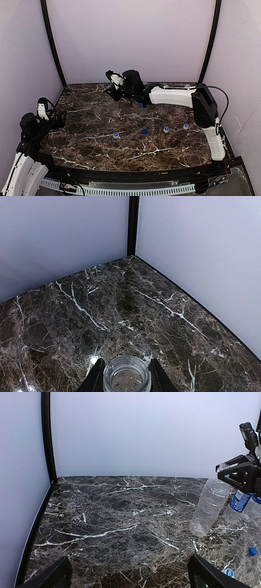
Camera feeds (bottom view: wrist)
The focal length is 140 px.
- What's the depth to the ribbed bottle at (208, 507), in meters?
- 0.297 m or so.
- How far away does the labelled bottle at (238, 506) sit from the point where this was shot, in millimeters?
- 352 mm.
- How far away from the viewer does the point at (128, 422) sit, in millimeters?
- About 521 mm.
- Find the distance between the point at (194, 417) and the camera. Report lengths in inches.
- 21.2 in from the camera.
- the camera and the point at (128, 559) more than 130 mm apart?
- yep
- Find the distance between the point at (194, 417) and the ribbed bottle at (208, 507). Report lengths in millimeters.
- Around 462 mm.
